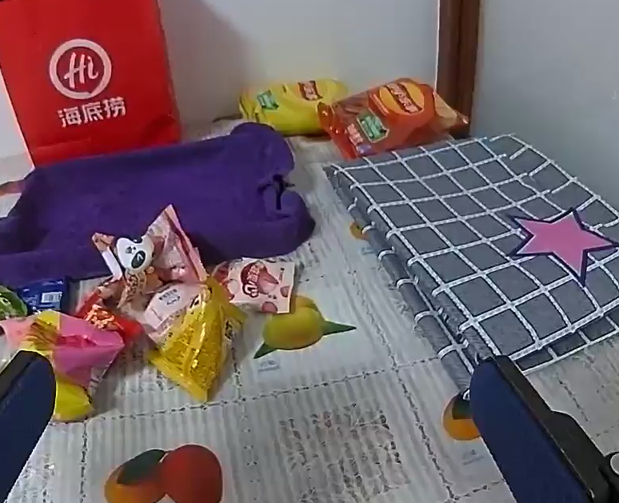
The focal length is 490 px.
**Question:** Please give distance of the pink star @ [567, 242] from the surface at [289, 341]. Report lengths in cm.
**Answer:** distance from the pink star @ [567, 242] to the surface at [289, 341] is roughly 28 centimeters

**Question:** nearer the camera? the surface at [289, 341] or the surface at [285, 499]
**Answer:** The nearer to the camera, of the surface at [289, 341] and the surface at [285, 499], is the surface at [285, 499].

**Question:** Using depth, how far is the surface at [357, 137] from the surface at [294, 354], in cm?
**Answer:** The 3D distance between the surface at [357, 137] and the surface at [294, 354] comes to 33 centimeters.

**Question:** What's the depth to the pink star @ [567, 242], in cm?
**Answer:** Relative to the camera, the pink star @ [567, 242] sits at a depth of 43 centimeters.

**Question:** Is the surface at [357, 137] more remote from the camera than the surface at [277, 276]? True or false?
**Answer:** true

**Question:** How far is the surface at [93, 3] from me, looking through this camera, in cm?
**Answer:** The distance between the lens and the surface at [93, 3] is 51 centimeters.

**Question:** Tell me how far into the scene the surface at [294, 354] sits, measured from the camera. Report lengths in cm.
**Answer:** The scene depth at the surface at [294, 354] is 39 centimeters.

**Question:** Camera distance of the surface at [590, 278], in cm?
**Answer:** Relative to the camera, the surface at [590, 278] sits at a depth of 39 centimeters.

